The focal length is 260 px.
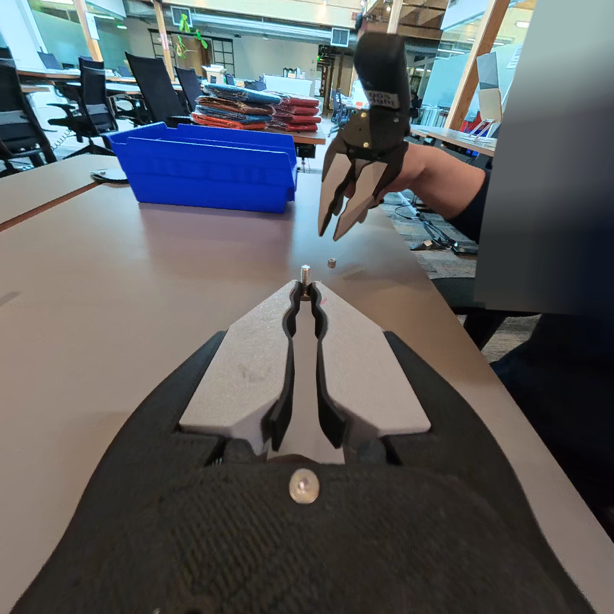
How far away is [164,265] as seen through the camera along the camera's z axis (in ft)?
1.044

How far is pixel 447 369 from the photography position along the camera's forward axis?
0.231 m

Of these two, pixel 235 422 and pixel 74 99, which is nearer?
pixel 235 422

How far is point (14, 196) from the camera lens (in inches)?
17.22

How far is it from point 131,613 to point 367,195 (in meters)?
0.322

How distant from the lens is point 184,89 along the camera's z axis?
216.8 centimetres

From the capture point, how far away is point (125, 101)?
4183 millimetres

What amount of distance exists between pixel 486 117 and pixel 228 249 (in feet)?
9.088

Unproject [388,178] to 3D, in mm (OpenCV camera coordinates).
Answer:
(92, -145, 290)

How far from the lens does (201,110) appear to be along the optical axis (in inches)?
59.29

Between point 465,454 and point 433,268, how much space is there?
82.59 inches

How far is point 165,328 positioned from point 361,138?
0.299 m

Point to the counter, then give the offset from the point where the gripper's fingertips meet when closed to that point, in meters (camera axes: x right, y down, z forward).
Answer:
(166,265), offset (-0.173, -0.036, 0.166)

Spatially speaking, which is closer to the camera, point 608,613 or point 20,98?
point 608,613

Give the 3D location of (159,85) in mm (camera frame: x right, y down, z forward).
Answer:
(-1036, -1549, 1805)

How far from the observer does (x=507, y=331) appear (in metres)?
1.465

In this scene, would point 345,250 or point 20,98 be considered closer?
point 345,250

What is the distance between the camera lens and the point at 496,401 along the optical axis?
8.27 inches
